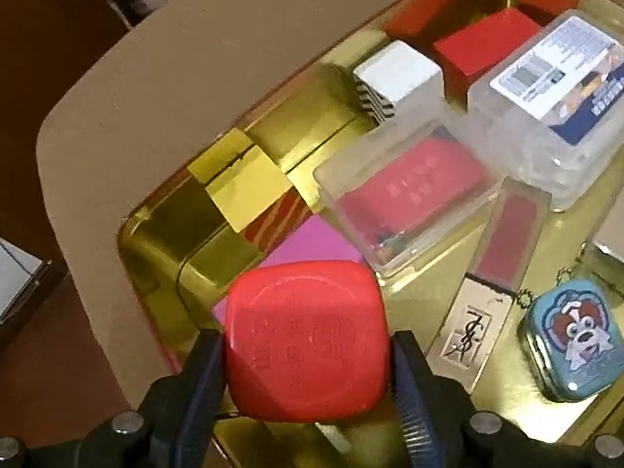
> How far is the red rounded box at column 307, row 326 from where the picture was taken in meters? Just the number.
0.122
> How far is the small blue tin from where the picture was taken in meters? Just the number.
0.124
> How much is the width of the red rounded box at column 307, row 326 in meters? Just the number.
0.047
> Now find how far the red rounded box at column 307, row 326 is from the small blue tin at column 572, row 339. Use meters. Just the number.
0.089
